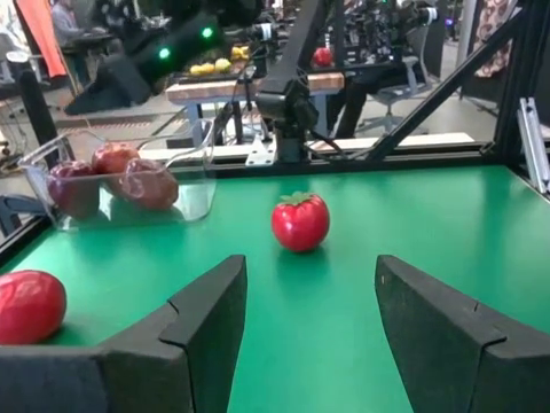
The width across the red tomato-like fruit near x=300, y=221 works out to 65 millimeters.
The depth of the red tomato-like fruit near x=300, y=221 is 414 millimeters.
